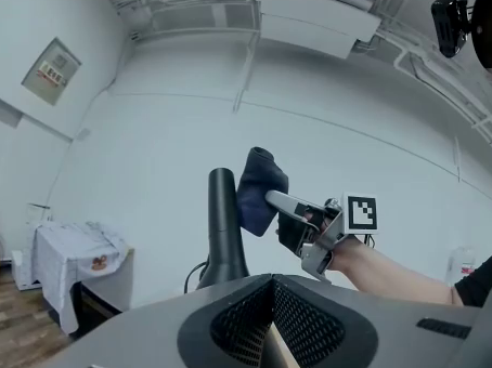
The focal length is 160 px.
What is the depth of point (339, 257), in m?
0.249
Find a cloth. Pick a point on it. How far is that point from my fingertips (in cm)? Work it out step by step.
Where the fingertips would meet: pixel (282, 267), depth ≈ 11.0 cm
Cloth: pixel (261, 176), depth ≈ 28.1 cm
Ahead = object depth - fingertip depth = 28.1 - 11.0 = 17.1 cm
Right of the fingertips ≈ -2.4 cm
Down from the fingertips ≈ -8.1 cm
Straight-line distance = √(ahead² + right² + down²) = √(17.1² + (-2.4)² + (-8.1)²) = 19.1 cm
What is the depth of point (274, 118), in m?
1.311
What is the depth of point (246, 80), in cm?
138.3
